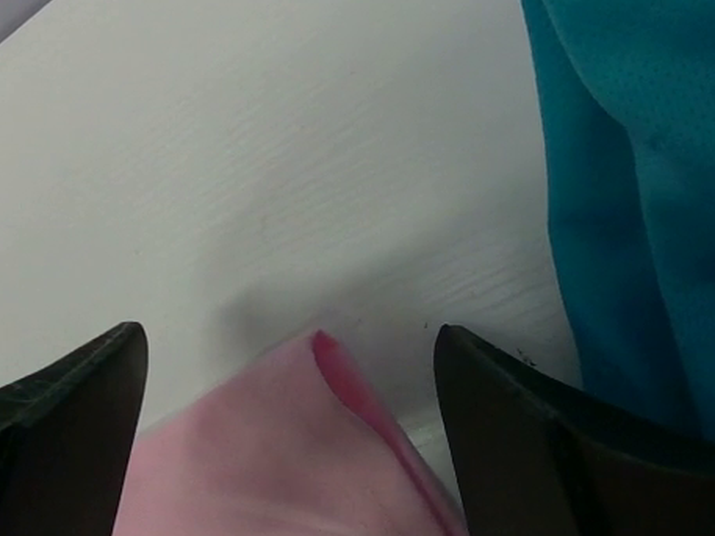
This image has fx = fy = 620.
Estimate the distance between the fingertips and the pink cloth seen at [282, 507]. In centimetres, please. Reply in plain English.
From the end effector fingertips to the pink cloth it is 5 centimeters.
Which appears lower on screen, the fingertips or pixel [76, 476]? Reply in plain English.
In the 2D image, pixel [76, 476] appears lower than the fingertips.
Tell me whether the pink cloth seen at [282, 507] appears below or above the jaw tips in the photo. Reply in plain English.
In the photo, the pink cloth seen at [282, 507] is below the jaw tips.
